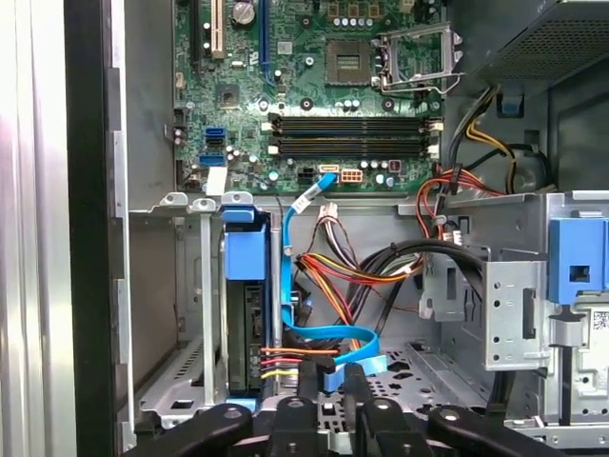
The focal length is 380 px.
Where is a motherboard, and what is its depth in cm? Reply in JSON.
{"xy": [284, 99], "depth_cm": 35.0}
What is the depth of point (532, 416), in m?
0.218
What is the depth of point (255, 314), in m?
0.215
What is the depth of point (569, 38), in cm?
25.0
